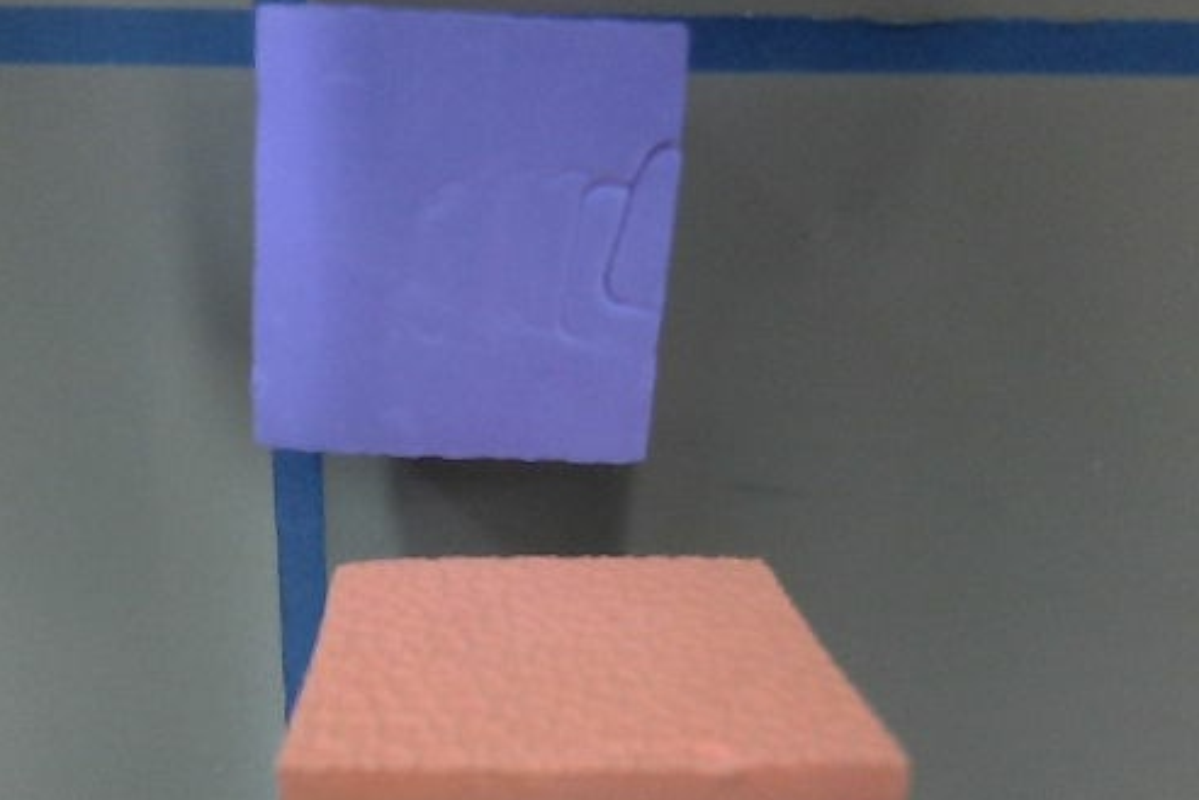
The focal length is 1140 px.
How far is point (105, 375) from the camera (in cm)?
22.3
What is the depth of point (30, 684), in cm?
24.1
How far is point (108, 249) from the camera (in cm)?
21.6
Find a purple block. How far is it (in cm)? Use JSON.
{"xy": [470, 168], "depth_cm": 15.3}
